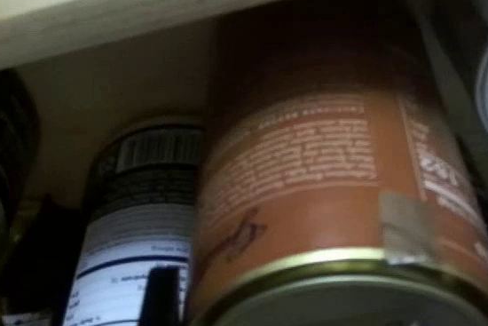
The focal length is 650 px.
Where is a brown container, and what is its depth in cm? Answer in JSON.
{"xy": [351, 325], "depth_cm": 14.3}
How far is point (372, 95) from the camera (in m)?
0.157
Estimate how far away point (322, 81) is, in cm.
16.1
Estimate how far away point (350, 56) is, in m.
0.168
